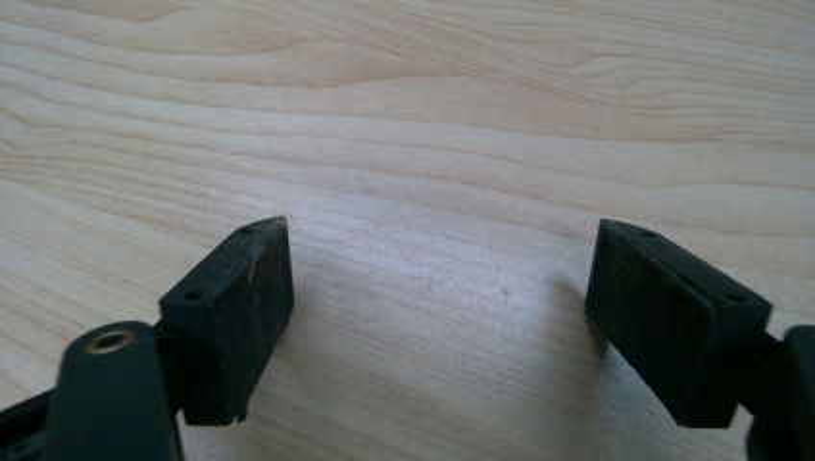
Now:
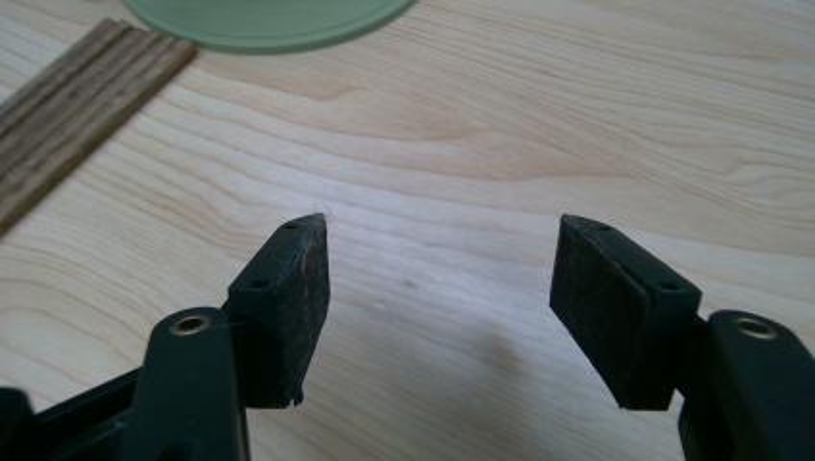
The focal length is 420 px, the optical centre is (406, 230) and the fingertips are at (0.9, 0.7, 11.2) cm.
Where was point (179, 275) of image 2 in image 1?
out of view
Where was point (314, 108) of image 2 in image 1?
[130, 30]
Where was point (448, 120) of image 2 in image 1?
[276, 32]
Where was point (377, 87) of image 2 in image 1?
[205, 6]
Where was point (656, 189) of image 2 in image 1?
[493, 85]
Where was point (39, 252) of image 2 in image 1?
out of view
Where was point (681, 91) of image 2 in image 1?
out of view
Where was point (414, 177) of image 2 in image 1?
[226, 90]
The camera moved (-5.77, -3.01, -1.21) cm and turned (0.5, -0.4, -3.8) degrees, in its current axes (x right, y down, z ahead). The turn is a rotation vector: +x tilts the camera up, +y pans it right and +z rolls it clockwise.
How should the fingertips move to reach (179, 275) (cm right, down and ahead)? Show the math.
In image 1: out of view, so can't triangulate
Estimated depth: about 12.9 cm
Right of the camera = (x - centre x) * depth / focal length = (179 - 406) * 12.9 / 420 = -7.0 cm
Down from the camera = (y - centre y) * depth / focal length = (275 - 230) * 12.9 / 420 = 1.4 cm
Offset = (right, down, depth) - fingertips = (-7.0, 1.4, 12.9) - (0.9, 0.7, 11.2) = (-7.9, 0.7, 1.7) cm
Would the fingertips close on that exact spot? no
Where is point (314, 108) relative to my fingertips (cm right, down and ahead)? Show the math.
In image 1: (130, 30)
Lens distortion: small
Without the rotation = (130, 30) rotated by (-0.5, 0.4, 3.8) degrees = (149, 18)
Shift in x = 149 - 314 = -165 px
Pixels from centre = 149 - 406 = -257 px
Depth = (focal length * move right - pixels from centre * move ahead) / shift = (420 * (-5.77) - (-257) * (-1.21)) / (-165) = (-2423.4 - 310.97) / (-165) = -2734.37 / (-165) = 16.6 cm
Right of the camera = (x - centre x) * depth / focal length = (314 - 406) * 16.6 / 420 = -3.6 cm
Down from the camera = (y - centre y) * depth / focal length = (108 - 230) * 16.6 / 420 = -4.8 cm
Offset = (right, down, depth) - fingertips = (-3.6, -4.8, 16.6) - (0.9, 0.7, 11.2) = (-4.5, -5.5, 5.4) cm
Would the fingertips close on that exact spot? no
